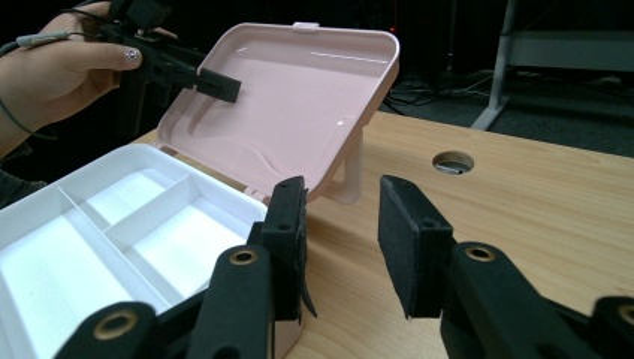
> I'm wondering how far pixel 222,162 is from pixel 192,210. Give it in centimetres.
6.0 centimetres.
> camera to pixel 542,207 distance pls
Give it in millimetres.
338 millimetres.
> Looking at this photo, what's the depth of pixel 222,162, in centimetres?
30.8 centimetres.
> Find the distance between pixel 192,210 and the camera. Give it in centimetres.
26.7 centimetres.
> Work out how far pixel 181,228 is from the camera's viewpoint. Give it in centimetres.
25.2 centimetres.
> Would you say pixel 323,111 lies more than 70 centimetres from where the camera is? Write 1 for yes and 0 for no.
0
